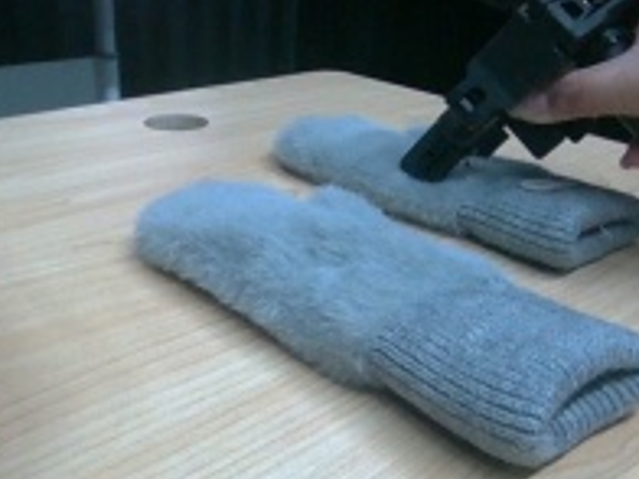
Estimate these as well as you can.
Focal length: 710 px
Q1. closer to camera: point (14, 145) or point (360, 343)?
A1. point (360, 343)

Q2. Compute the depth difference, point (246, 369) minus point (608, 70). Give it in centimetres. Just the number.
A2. -6.3

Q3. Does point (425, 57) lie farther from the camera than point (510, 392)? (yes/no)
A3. Yes

